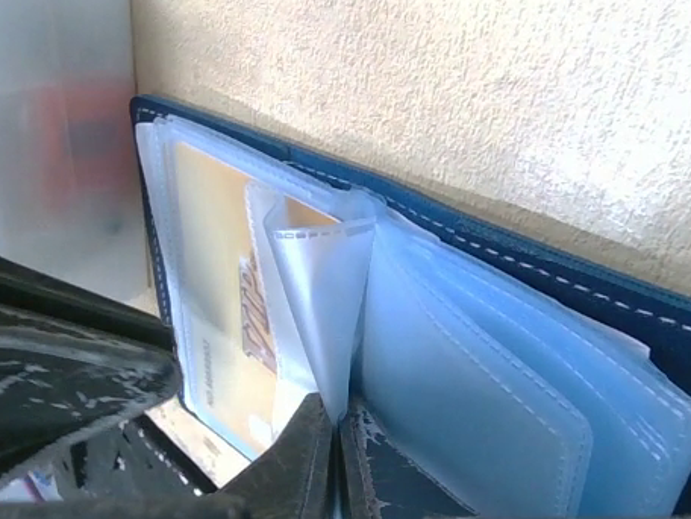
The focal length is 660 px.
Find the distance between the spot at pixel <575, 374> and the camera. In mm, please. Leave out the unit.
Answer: 95
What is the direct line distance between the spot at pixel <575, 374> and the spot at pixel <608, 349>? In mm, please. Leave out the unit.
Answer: 7
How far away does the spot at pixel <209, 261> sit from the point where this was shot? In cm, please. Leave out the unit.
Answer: 16.1
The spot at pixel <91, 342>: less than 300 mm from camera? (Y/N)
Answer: Y
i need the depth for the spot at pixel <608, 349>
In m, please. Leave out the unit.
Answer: 0.091
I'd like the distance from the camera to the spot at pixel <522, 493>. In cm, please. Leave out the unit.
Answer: 10.5
